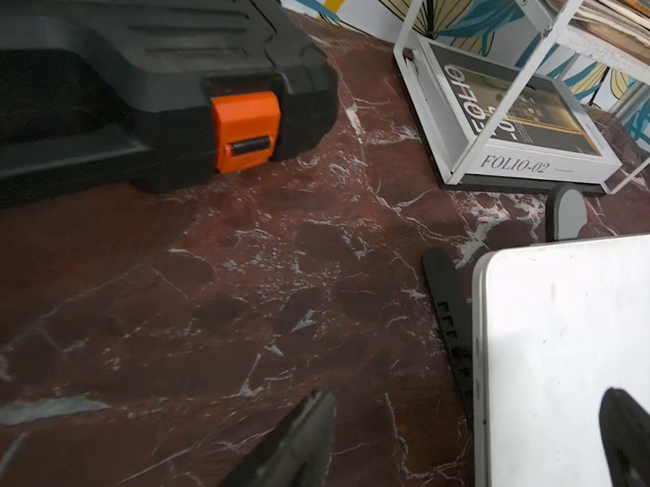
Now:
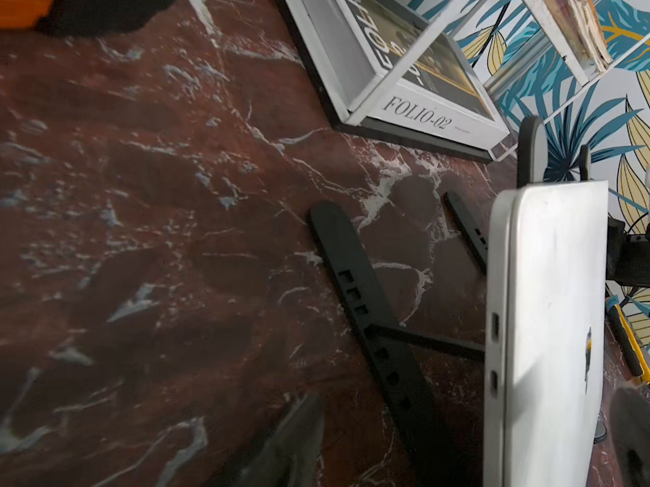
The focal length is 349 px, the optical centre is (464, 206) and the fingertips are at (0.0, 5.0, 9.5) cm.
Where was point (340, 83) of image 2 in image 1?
[446, 150]
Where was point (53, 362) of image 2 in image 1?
[266, 352]
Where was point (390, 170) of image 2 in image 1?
[488, 217]
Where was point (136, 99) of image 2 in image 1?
[313, 191]
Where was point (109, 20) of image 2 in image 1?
[301, 146]
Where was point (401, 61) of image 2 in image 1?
[487, 126]
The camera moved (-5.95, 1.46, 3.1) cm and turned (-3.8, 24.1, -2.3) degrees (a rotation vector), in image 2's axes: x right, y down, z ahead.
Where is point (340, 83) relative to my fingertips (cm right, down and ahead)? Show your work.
Match in image 1: (446, 150)
Lens distortion: small
Corrected for the turn = (446, 150) rotated by (3.8, -24.1, 2.3) degrees = (288, 113)
Disparity in x = 288 - 340 = -52 px
Pixels from centre = 288 - 464 = -176 px
Depth = (focal length * move right - pixels from centre * move ahead) / disparity = (349 * (-5.95) - (-176) * 3.1) / (-52) = (-2076.55 - (-545.6)) / (-52) = -1530.95 / (-52) = 29.4 cm
Right of the camera ~ -10.4 cm
Down from the camera ~ -9.8 cm
From the fingertips = (right, down, depth) - fingertips = (-10.4, -9.8, 29.4) - (0.0, 5.0, 9.5) = (-10.4, -14.8, 19.9) cm
Is that point where the fingertips would close? no
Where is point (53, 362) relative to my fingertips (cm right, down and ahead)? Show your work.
Match in image 1: (266, 352)
Lens distortion: small
Corrected for the turn = (266, 352) rotated by (3.8, -24.1, 2.3) degrees = (-6, 370)
Disparity in x = -6 - 53 = -59 px
Pixels from centre = -6 - 464 = -470 px
Depth = (focal length * move right - pixels from centre * move ahead) / disparity = (349 * (-5.95) - (-470) * 3.1) / (-59) = (-2076.55 - (-1457)) / (-59) = -619.55 / (-59) = 10.5 cm
Right of the camera ~ -12.4 cm
Down from the camera ~ 4.4 cm
From the fingertips = (right, down, depth) - fingertips = (-12.4, 4.4, 10.5) - (0.0, 5.0, 9.5) = (-12.4, -0.6, 1.0) cm
Is that point where the fingertips would close? no
